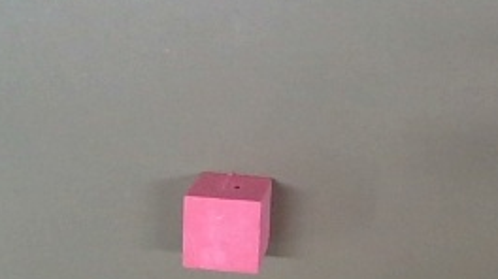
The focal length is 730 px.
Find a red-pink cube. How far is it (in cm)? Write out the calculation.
Pixel: (225, 210)
Endpoints: (222, 271), (229, 175)
Size in pixels = √((229 - 222)² + (271 - 175)²) = 96 px
True size ≈ 7.7 cm
Distance = focal length · true size / size in pixels = 730 · 7.7 / 96 = 58.6 cm
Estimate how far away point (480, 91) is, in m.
0.600
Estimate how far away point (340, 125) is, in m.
0.608
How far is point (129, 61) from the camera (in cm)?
60.5
